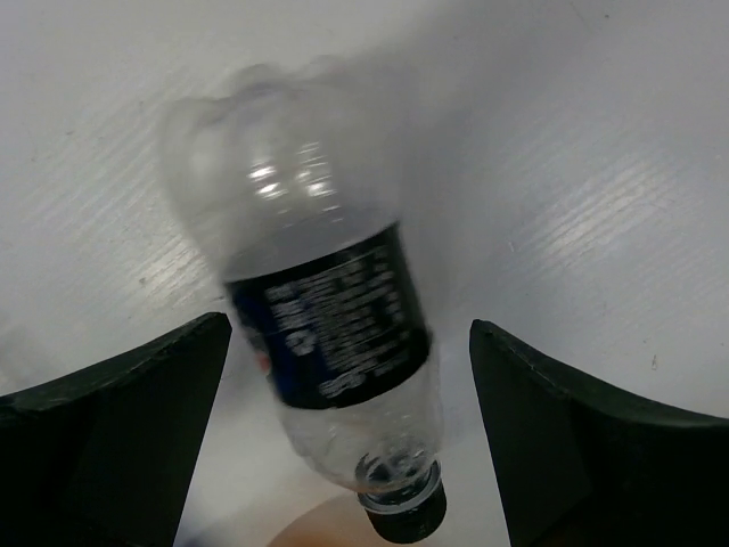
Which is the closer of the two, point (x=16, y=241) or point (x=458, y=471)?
point (x=16, y=241)
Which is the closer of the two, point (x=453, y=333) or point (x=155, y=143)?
point (x=155, y=143)
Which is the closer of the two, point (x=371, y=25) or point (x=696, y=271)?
point (x=371, y=25)
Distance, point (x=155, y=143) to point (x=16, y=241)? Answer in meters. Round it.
0.06 m
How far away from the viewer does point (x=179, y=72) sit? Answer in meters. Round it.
0.15 m
